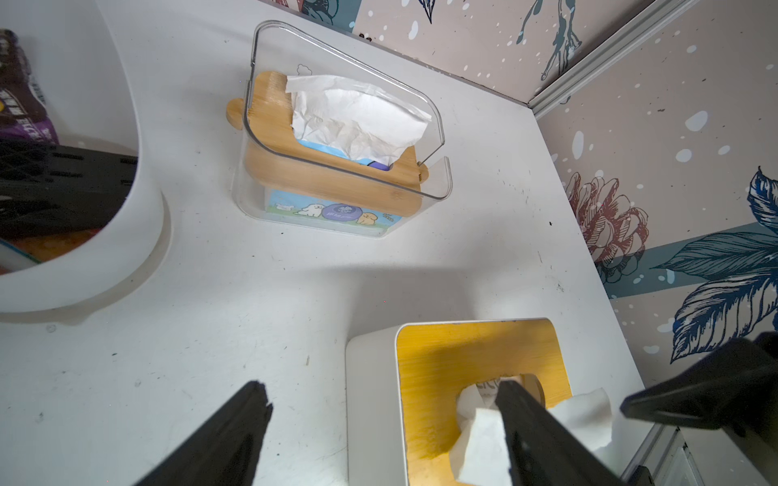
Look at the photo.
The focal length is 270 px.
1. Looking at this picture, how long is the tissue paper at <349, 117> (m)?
0.12 m.
